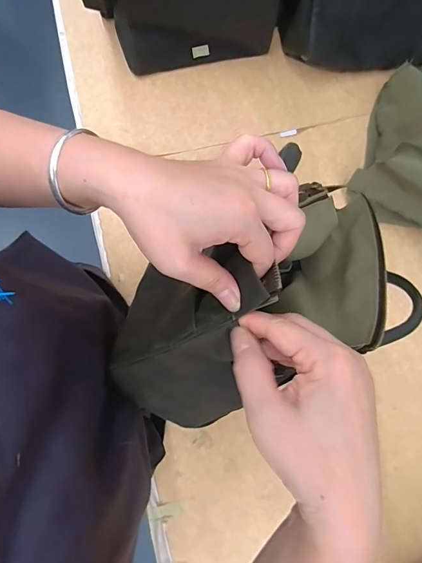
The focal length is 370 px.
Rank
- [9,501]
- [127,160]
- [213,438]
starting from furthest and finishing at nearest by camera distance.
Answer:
[213,438], [127,160], [9,501]

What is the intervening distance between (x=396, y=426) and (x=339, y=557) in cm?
41.5

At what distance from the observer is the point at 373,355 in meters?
0.566

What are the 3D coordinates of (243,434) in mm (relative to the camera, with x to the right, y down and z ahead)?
(41, 201, 538)

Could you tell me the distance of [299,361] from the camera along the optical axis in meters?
0.223

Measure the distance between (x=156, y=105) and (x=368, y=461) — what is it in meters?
0.561

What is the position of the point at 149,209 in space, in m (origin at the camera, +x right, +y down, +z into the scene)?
(-0.037, -0.044, 0.216)

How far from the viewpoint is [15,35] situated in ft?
4.067

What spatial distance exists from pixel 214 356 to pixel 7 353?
14.3 centimetres

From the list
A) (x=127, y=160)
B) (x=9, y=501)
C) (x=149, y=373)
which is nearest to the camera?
(x=9, y=501)

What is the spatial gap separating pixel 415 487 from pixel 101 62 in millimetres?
776

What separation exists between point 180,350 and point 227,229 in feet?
0.368

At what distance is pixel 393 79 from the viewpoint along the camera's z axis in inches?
22.43

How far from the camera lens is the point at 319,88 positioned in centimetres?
60.9

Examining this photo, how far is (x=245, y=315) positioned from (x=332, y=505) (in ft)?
0.350

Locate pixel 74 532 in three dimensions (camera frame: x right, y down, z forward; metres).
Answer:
(-0.076, 0.135, 0.221)

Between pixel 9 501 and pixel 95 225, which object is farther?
pixel 95 225

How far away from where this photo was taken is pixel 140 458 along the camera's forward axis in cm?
34.6

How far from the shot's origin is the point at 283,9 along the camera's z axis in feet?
1.925

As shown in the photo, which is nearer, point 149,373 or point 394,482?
point 149,373

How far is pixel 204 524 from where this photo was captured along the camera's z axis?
0.511 metres

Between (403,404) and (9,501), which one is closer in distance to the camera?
(9,501)

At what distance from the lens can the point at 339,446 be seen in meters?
0.199
